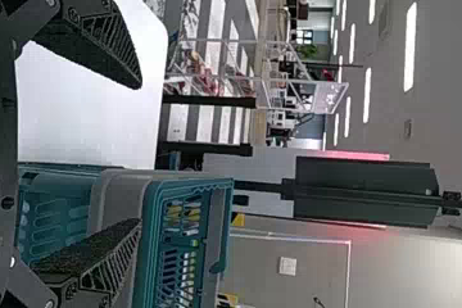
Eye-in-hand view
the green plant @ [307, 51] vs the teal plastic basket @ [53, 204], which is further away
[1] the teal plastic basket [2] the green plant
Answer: [2] the green plant
